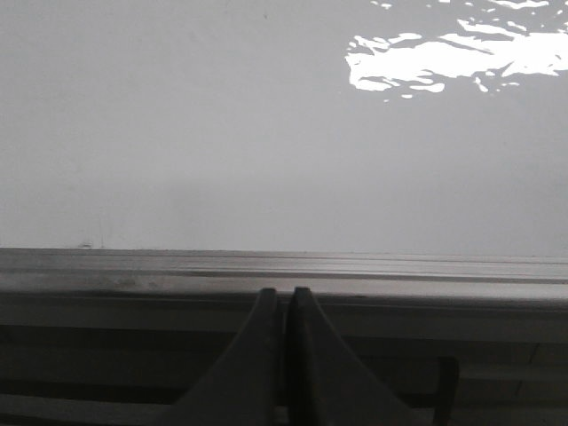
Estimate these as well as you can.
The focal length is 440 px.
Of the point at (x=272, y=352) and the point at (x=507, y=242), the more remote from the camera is the point at (x=507, y=242).
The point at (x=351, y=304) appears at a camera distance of 18.5 cm.
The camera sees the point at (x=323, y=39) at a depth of 20.8 cm.
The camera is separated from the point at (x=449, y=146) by 19.3 cm.
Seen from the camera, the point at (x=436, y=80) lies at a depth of 19.8 cm.
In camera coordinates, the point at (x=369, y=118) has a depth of 20.0 cm.
